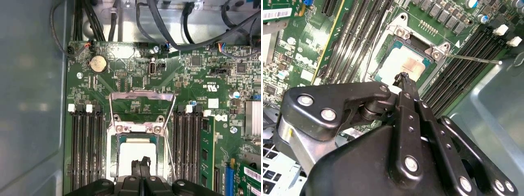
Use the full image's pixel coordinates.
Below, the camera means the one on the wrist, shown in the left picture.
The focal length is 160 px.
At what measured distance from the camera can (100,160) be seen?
199 millimetres

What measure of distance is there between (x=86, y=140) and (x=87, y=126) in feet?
0.06

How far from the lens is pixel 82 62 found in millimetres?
204

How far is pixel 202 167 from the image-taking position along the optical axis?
0.626 feet

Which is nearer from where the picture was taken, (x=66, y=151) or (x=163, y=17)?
(x=66, y=151)

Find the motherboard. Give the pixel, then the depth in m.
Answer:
(196, 73), 0.205 m

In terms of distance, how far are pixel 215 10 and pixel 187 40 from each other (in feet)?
0.19

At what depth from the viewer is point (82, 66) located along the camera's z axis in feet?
0.67

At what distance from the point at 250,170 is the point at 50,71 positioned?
233 millimetres

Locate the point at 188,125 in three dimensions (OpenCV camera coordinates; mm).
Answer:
(73, 31, 200)

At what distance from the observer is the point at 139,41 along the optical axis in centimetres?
21.8

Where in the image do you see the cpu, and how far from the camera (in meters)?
(136, 151), 0.193 meters

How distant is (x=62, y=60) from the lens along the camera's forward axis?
19.5cm

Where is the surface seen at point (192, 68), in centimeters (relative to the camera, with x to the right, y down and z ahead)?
(8.0, -4.0, 20.5)

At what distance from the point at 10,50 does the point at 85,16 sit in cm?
14.1

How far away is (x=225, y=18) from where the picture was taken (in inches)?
7.60

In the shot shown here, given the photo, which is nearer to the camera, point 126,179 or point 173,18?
point 126,179

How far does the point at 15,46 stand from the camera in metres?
0.11

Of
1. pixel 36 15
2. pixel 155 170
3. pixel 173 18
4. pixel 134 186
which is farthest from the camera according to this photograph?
pixel 173 18
